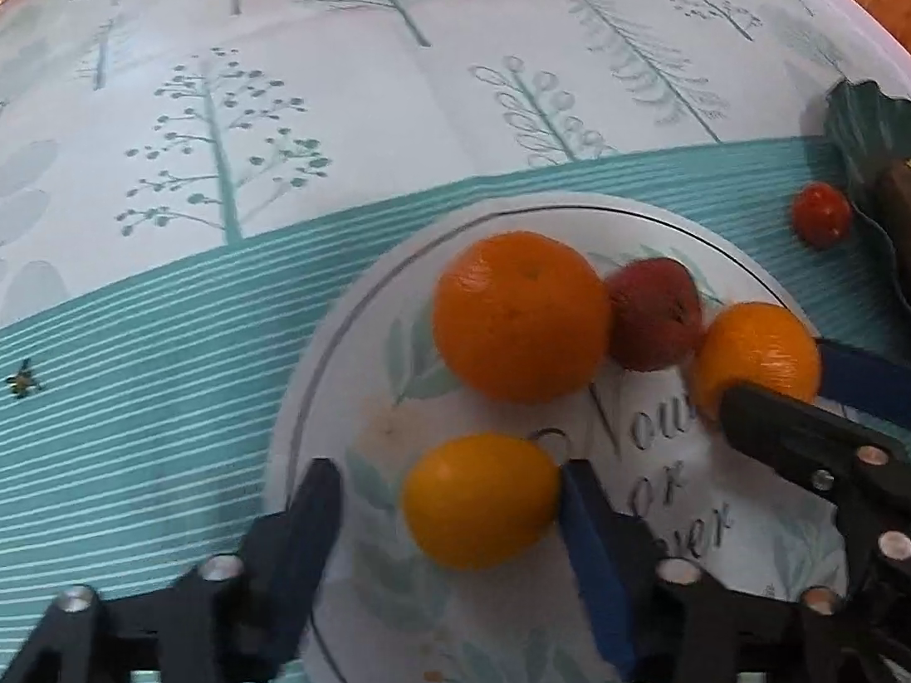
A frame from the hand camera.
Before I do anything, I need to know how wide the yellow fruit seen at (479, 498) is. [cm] 3.5
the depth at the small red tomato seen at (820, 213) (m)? 0.160
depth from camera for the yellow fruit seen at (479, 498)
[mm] 105
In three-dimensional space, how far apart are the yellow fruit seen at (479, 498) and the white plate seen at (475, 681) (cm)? 5.5
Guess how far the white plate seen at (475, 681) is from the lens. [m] 0.111
